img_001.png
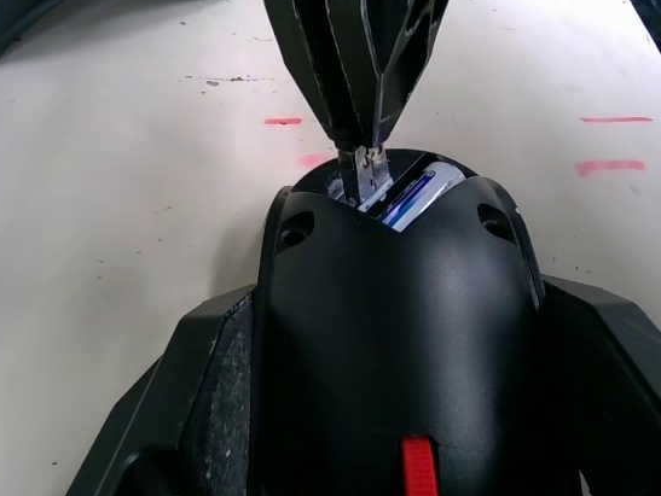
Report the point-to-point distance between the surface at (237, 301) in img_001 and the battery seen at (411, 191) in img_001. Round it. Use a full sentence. The direct distance between the surface at (237, 301) in img_001 and the battery seen at (411, 191) in img_001 works out to 4 centimeters.
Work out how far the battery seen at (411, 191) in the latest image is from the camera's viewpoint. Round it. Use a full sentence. The photo places the battery seen at (411, 191) in the latest image at a depth of 10 centimeters.
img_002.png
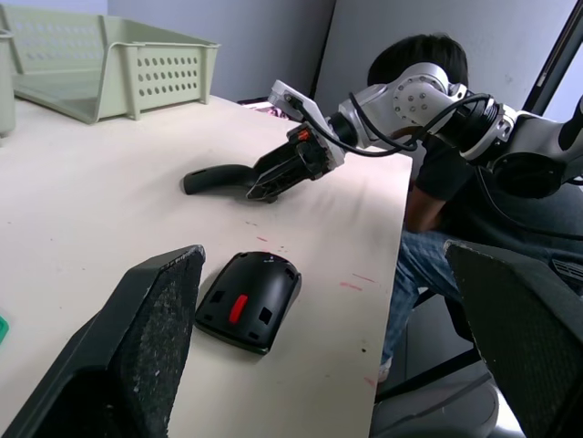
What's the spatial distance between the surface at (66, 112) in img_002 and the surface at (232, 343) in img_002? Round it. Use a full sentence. The vector from the surface at (66, 112) in img_002 to the surface at (232, 343) in img_002 has a length of 47 centimeters.
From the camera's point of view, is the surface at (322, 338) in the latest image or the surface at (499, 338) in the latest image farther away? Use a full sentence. Out of the surface at (499, 338) in the latest image and the surface at (322, 338) in the latest image, the one further from the camera is the surface at (322, 338) in the latest image.
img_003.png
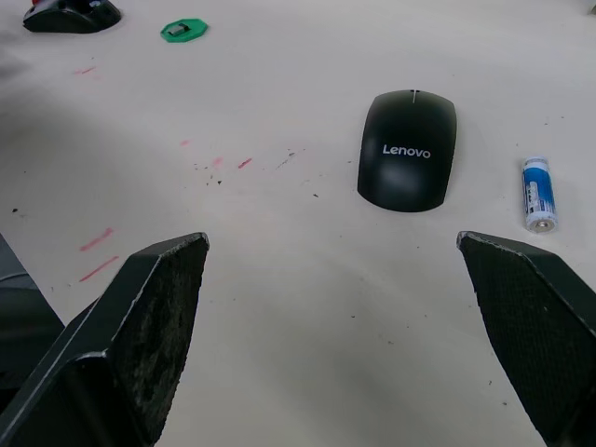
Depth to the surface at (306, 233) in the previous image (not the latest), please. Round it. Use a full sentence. Along the camera's viewing axis, the surface at (306, 233) in the previous image (not the latest) is 38 centimeters out.
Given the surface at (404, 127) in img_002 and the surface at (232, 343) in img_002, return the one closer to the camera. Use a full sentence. Between the surface at (404, 127) in img_002 and the surface at (232, 343) in img_002, the one closer to the camera is the surface at (232, 343) in img_002.
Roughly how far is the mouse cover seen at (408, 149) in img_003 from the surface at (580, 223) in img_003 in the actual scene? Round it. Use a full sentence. The distance separating the mouse cover seen at (408, 149) in img_003 and the surface at (580, 223) in img_003 is roughly 10 centimeters.
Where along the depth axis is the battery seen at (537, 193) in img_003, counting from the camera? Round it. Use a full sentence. The distance between the camera and the battery seen at (537, 193) in img_003 comes out to 19 centimeters.
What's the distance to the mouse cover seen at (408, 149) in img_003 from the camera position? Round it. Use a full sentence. The mouse cover seen at (408, 149) in img_003 appears at a camera distance of 20 centimeters.
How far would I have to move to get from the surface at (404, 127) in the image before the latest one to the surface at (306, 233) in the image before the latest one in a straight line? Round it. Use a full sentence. Going straight from the surface at (404, 127) in the image before the latest one to the surface at (306, 233) in the image before the latest one covers 16 centimeters.
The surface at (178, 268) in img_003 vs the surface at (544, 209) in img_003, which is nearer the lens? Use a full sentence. Of the surface at (544, 209) in img_003 and the surface at (178, 268) in img_003, the one nearer the lens is the surface at (178, 268) in img_003.
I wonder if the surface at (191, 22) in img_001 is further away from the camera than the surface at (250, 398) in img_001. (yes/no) Yes.
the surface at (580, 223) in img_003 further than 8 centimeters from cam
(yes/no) Yes.
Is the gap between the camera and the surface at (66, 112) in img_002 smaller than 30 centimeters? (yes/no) No.
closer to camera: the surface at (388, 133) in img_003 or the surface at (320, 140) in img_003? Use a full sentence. Between the surface at (388, 133) in img_003 and the surface at (320, 140) in img_003, the one closer to the camera is the surface at (388, 133) in img_003.
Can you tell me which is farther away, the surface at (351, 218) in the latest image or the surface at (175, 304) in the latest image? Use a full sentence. Of the surface at (351, 218) in the latest image and the surface at (175, 304) in the latest image, the one with the larger depth is the surface at (351, 218) in the latest image.
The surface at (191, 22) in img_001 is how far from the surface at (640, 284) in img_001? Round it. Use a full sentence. The actual distance between the surface at (640, 284) in img_001 and the surface at (191, 22) in img_001 is close to 17 centimeters.
